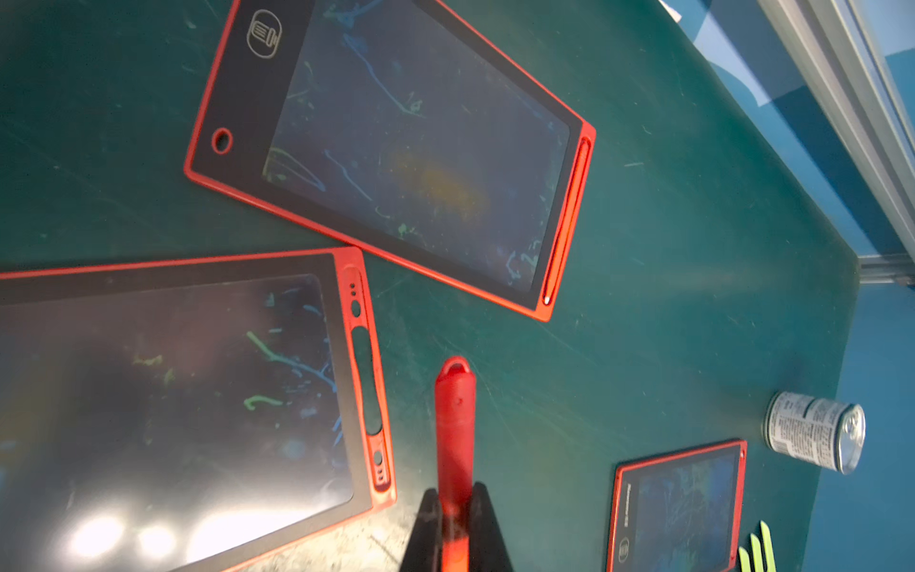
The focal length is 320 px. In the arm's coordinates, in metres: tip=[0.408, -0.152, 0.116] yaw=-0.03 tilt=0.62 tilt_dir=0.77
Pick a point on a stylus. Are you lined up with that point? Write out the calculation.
Stylus: pixel (455, 421)
Going straight down, the gripper lands at: (376, 399)
Gap right in the image ≈ -0.005 m (measured parallel to the ground, though from here the point appears right of the landing spot)
Gap up in the image ≈ 0.025 m (measured parallel to the ground, though from here the point appears below the landing spot)
Image right, in the arm's axes = (cos(yaw), sin(yaw)) = (cos(-0.03), sin(-0.03)) = (1.000, -0.030)
Image up, in the arm's axes = (-sin(yaw), cos(yaw)) = (0.030, 1.000)
Move = gap right × image right + gap up × image up = -0.005 × (1.000, -0.030) + 0.025 × (0.030, 1.000) = (-0.004, 0.025) m
Target = tip + move = (0.408, -0.152) + (-0.004, 0.025) = (0.404, -0.127) m
Length of the move = √((-0.004)² + 0.025²) = 0.025 m
Lined up (within 0.02 m)? 0.025 ≥ 0.02, so no
